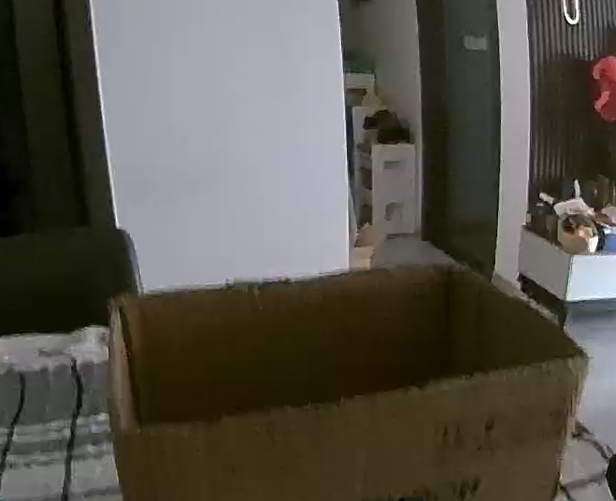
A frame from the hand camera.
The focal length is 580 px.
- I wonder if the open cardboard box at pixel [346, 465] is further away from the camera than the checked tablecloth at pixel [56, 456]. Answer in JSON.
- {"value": false}
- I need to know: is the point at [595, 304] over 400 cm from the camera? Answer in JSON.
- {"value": false}
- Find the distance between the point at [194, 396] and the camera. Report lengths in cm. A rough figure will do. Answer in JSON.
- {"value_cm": 35}
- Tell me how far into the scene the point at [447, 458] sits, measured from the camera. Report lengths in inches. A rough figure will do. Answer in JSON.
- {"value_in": 10}
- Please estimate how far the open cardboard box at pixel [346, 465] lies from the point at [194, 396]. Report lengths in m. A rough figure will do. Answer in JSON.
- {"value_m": 0.15}
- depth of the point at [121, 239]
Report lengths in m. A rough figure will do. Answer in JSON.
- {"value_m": 0.71}
